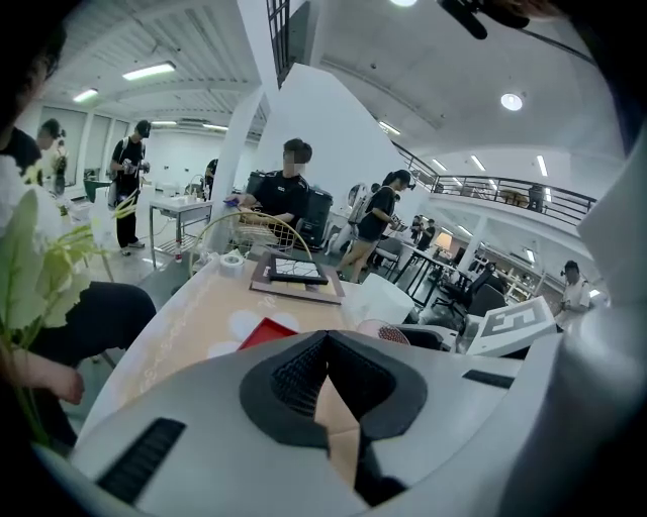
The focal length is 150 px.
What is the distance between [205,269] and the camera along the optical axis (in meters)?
0.33

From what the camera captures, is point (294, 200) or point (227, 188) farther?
point (227, 188)

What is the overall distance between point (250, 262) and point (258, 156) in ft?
9.34

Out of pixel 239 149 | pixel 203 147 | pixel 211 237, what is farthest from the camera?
pixel 203 147

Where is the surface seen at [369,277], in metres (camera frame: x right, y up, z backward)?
(0.118, -0.055, -0.392)

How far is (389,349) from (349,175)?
10.736 ft

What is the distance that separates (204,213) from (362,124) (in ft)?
10.60

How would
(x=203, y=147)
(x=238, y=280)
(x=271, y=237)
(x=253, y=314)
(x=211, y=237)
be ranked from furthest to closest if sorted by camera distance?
(x=203, y=147)
(x=271, y=237)
(x=211, y=237)
(x=238, y=280)
(x=253, y=314)

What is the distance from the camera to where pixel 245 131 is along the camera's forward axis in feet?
5.23

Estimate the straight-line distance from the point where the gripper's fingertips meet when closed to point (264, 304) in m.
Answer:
0.24

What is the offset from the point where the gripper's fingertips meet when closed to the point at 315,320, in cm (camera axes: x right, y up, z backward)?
(-2.8, -8.5, -20.4)

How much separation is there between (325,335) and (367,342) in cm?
2.9

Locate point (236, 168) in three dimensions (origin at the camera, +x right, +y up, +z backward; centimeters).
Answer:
(-124.5, 124.4, -178.1)

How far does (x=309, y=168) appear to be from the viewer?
102.47 inches

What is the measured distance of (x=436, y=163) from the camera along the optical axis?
166.97 inches

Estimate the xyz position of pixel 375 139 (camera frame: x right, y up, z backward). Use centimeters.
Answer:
(105.6, 245.0, -264.1)

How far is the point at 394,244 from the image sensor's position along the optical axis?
2.36 meters

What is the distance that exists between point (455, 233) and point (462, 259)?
4.692ft

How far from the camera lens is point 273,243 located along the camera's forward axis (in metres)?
1.16

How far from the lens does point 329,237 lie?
3.01 metres

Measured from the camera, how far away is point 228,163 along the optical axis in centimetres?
169.8

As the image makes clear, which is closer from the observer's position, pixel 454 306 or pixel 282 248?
pixel 282 248

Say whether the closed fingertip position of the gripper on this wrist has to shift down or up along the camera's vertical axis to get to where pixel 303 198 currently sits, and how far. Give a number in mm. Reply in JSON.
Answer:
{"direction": "up", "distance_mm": 535}

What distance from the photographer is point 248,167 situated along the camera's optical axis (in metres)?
3.48

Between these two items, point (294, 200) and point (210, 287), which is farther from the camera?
point (294, 200)

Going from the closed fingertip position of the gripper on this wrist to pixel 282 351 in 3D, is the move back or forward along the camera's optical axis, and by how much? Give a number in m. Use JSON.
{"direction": "back", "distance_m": 0.036}

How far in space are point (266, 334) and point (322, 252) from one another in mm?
2542
